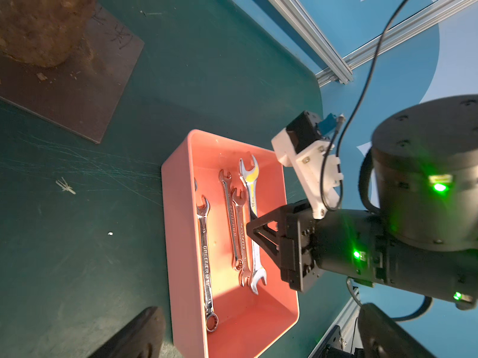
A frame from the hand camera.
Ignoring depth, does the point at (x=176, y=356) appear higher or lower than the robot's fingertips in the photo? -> Lower.
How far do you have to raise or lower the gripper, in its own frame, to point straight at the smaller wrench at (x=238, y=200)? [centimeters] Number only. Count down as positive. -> 8
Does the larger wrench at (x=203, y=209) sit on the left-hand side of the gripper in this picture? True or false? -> True.
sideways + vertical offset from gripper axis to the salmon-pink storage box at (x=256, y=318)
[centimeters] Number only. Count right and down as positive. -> (-1, 20)
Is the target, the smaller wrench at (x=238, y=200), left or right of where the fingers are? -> left
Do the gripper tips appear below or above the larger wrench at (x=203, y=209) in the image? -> Below.
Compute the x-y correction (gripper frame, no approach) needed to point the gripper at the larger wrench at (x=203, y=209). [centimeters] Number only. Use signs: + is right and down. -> (-8, 6)
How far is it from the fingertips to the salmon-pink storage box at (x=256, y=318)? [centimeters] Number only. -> 23
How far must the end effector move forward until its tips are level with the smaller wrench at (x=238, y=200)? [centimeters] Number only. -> 22
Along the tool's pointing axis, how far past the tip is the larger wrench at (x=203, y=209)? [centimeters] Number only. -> 17
